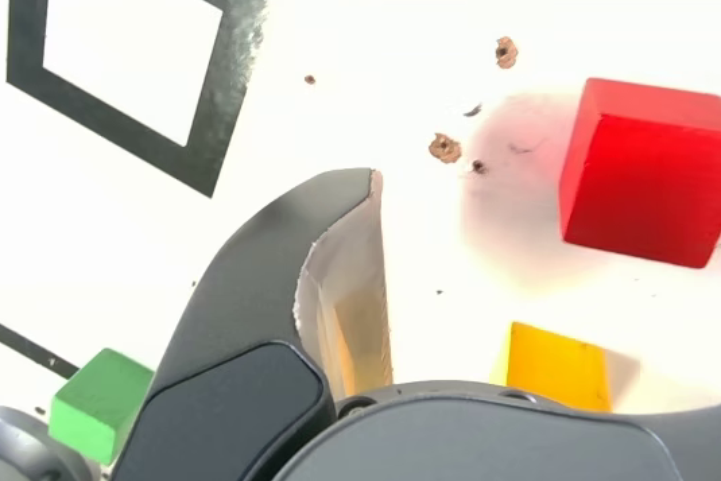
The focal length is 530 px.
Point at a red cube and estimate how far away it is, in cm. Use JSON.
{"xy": [658, 173], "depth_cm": 13.9}
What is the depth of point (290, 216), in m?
0.097
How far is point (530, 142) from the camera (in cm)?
18.4
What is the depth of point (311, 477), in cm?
5.5
